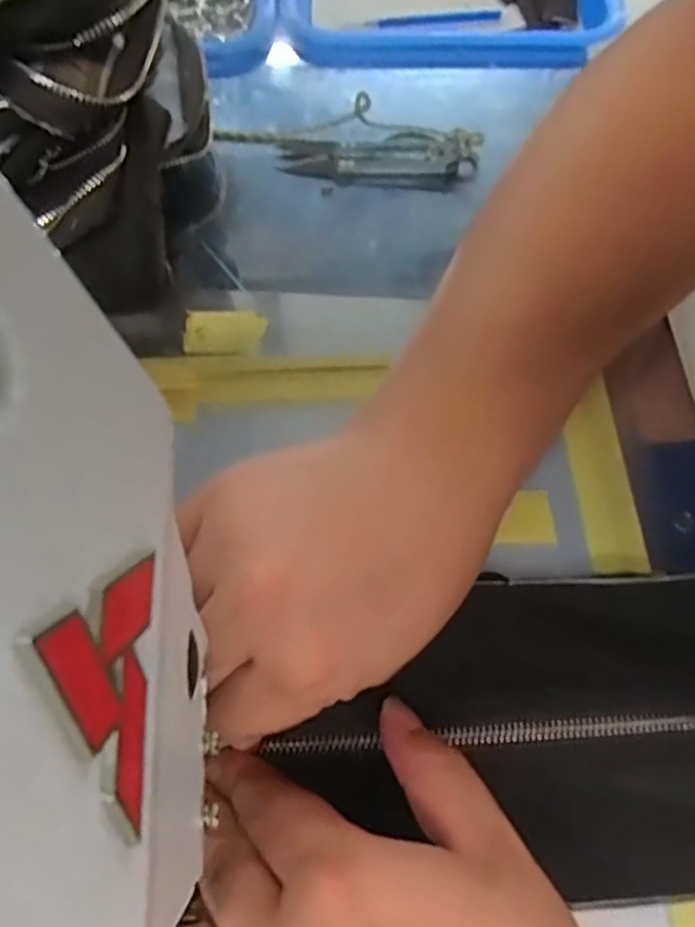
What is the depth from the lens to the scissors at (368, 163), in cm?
41.9
